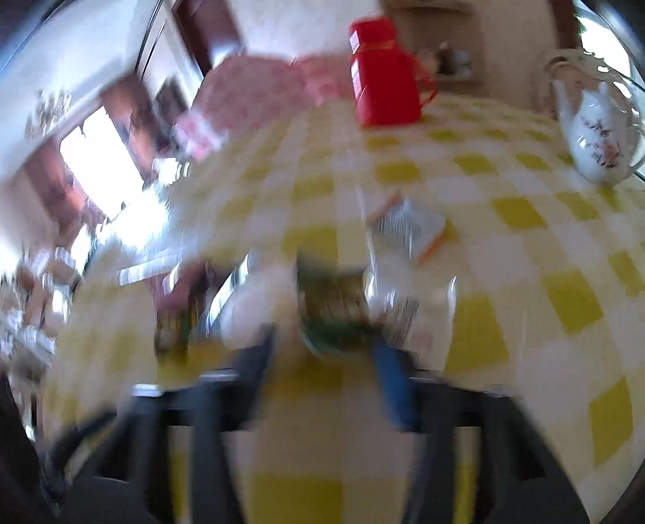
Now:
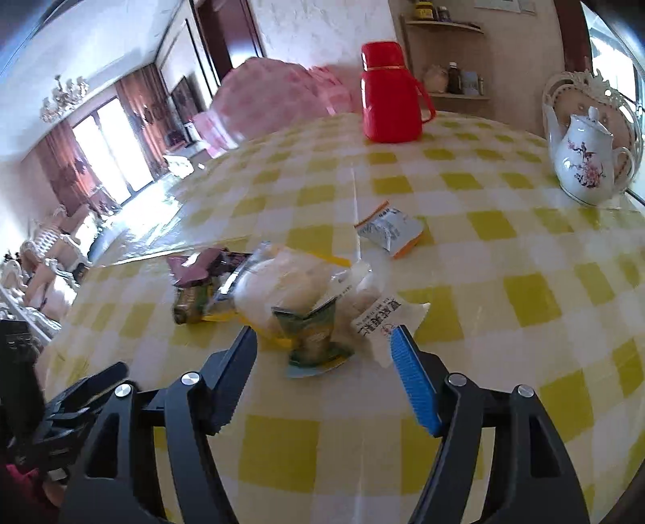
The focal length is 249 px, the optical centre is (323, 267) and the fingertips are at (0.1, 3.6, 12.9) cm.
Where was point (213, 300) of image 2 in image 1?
[199, 322]
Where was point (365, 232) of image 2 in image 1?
[380, 230]
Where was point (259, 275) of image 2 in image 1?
[252, 289]
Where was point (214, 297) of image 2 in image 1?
[201, 318]
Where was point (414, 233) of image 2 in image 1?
[438, 228]
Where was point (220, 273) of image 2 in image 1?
[205, 290]
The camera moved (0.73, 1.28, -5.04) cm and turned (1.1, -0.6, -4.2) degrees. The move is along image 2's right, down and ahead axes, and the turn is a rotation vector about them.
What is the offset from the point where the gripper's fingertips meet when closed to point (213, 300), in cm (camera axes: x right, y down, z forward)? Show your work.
Same point in image 1: (199, 322)
Lens distortion: too large to triangulate
Depth by eye ≈ 21.5 cm
Right of the camera ≈ -10.3 cm
Down from the camera ≈ 3.1 cm
Offset = (right, down, depth) − fingertips = (-10.3, 3.1, 21.5) − (0.1, 3.6, 12.9) = (-10.4, -0.5, 8.6) cm
Between the fingers? no
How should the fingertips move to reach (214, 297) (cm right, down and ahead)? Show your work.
Same point in image 1: (201, 318)
Lens distortion: too large to triangulate
Depth by eye ≈ 21.3 cm
Right of the camera ≈ -10.1 cm
Down from the camera ≈ 2.8 cm
Offset = (right, down, depth) − fingertips = (-10.1, 2.8, 21.3) − (0.1, 3.6, 12.9) = (-10.2, -0.8, 8.4) cm
Between the fingers? no
